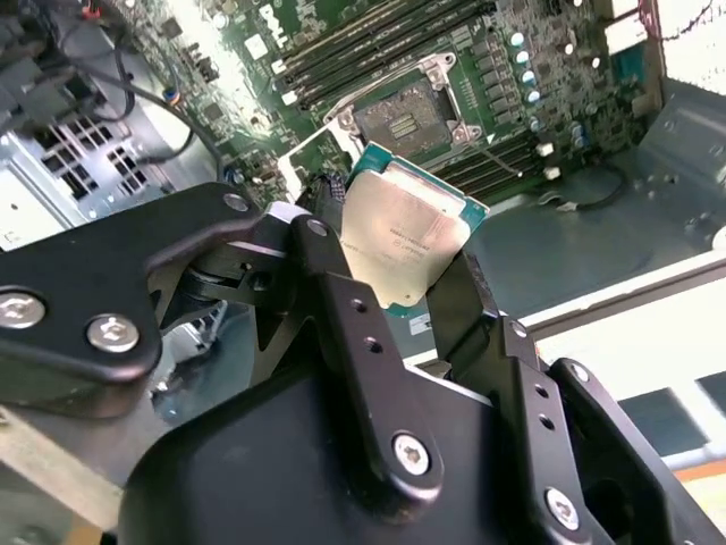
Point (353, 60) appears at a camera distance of 31 cm.
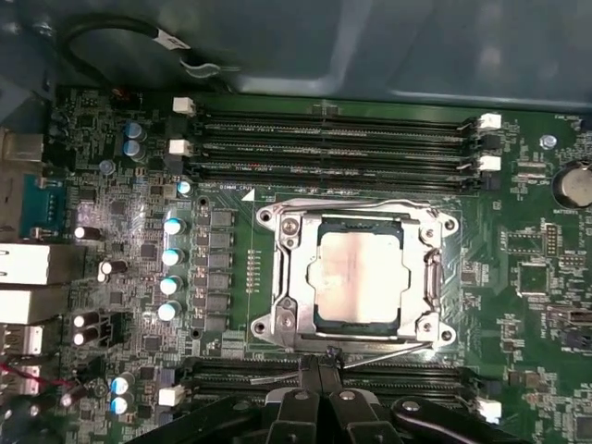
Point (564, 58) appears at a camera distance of 15 cm.
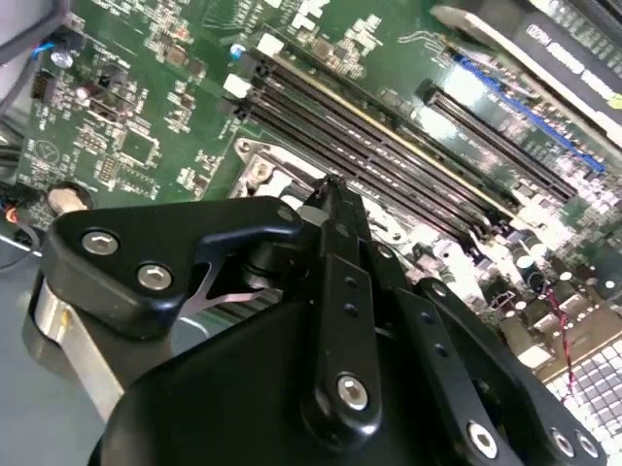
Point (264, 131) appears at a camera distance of 19 cm.
